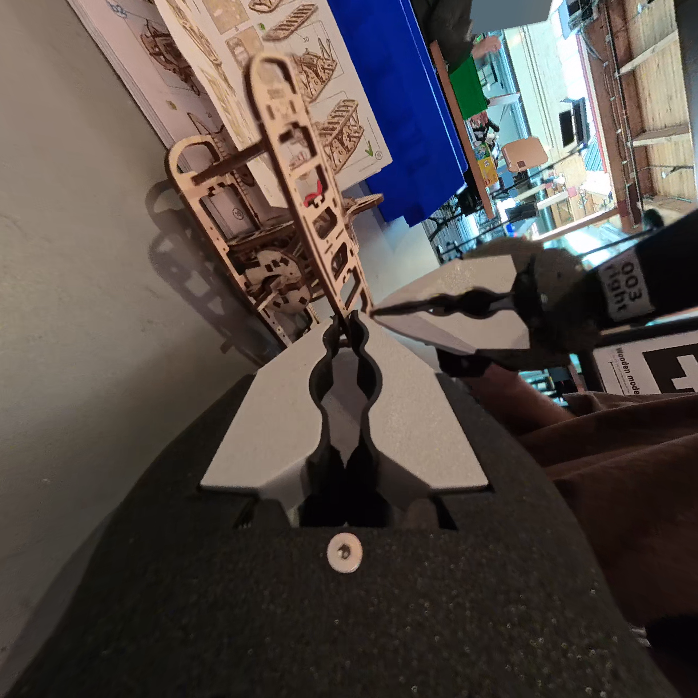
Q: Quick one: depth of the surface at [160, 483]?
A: 6.4 cm
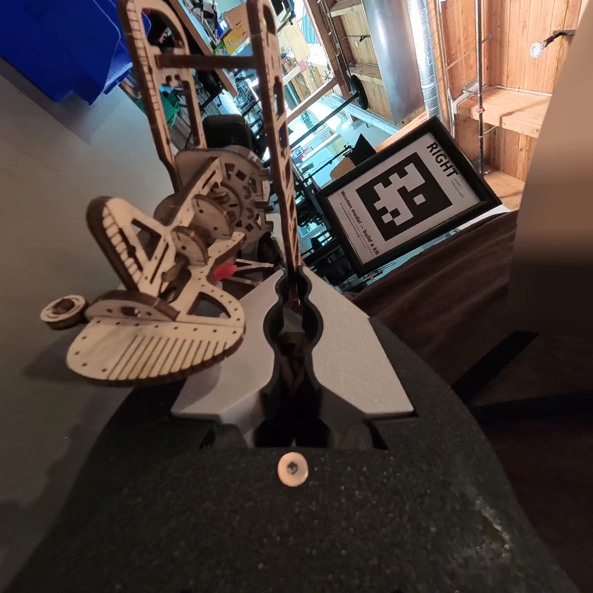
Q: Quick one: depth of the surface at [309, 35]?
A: 494.0 cm
